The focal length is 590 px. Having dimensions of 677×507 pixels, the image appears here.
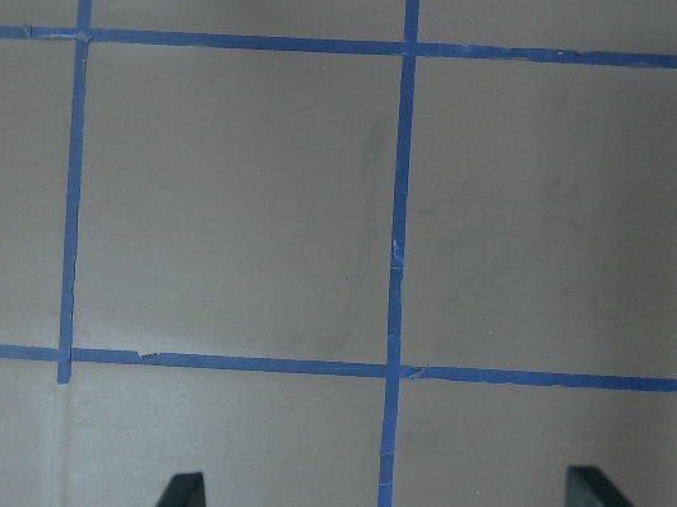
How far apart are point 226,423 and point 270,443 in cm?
3.7

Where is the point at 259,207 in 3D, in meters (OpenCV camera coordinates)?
(-0.059, -0.035, 0.444)

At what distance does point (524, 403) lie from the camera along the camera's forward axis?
0.440m

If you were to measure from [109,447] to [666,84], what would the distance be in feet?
1.630

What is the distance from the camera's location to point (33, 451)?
445mm

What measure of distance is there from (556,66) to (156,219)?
31.8cm

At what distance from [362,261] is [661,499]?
0.941ft

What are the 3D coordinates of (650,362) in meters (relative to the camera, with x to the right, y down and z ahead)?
(0.233, 0.081, 0.439)

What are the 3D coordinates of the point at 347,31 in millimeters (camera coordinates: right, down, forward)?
(7, -165, 444)

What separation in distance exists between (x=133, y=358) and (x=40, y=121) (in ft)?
0.627

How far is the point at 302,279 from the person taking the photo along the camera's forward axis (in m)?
0.443

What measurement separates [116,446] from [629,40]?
488mm

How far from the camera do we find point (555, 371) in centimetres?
44.0

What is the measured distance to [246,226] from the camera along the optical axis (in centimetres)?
44.4

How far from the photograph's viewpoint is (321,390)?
44.2 cm

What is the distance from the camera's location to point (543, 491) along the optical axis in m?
0.440

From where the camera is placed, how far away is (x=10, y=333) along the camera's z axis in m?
0.446

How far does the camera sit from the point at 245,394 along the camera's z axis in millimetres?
443
